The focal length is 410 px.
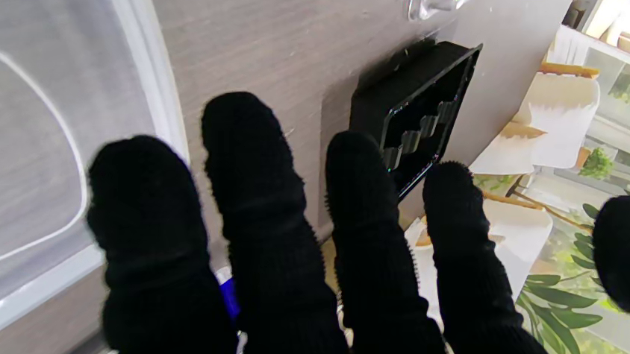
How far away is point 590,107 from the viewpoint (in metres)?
0.995

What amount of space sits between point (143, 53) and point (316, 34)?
0.111 metres

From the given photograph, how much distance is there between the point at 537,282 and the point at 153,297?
26.01 inches

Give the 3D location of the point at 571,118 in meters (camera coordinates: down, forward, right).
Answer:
(-0.157, 0.988, 0.683)

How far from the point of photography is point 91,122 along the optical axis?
0.165m

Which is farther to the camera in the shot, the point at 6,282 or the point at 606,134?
the point at 606,134

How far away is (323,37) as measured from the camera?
0.243 metres

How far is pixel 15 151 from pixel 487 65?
552 millimetres

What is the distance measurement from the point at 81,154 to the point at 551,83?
112.5 centimetres

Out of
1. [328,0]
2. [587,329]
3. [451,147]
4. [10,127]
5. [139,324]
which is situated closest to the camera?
[139,324]

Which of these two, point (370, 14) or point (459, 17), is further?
point (459, 17)

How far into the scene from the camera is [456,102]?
0.395 meters

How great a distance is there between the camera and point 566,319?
1.741 ft

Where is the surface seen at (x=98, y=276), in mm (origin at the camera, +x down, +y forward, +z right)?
(47, 214, -100)

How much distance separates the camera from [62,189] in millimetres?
171

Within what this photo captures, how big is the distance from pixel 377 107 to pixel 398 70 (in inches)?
2.33

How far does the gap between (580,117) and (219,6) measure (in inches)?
43.60

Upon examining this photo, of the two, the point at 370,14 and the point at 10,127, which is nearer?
the point at 10,127

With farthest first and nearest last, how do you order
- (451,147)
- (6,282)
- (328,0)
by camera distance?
(451,147)
(328,0)
(6,282)

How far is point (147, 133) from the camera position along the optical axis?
7.10 inches

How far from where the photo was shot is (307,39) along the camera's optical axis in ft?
0.763

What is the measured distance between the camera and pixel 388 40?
0.991 ft

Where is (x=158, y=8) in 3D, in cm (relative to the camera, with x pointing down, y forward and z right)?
(-6.2, 16.2, -5.6)
